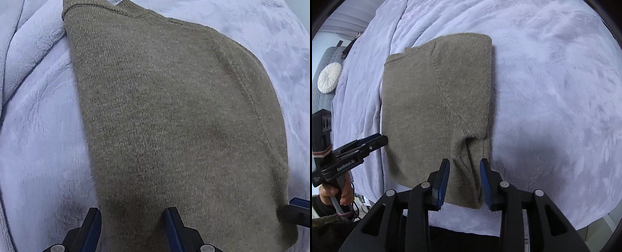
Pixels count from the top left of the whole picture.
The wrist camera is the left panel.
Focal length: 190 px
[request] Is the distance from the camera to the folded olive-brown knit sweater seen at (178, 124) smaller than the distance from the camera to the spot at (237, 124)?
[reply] yes
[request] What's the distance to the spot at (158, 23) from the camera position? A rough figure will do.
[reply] Roughly 19 cm.
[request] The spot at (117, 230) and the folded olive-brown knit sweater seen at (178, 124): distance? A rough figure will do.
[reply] The distance is about 9 cm.
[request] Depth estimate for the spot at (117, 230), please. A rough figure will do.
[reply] Roughly 11 cm from the viewpoint.
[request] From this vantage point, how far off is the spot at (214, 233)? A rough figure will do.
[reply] Its depth is about 13 cm.
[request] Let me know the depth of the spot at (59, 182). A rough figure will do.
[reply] The depth is 14 cm.
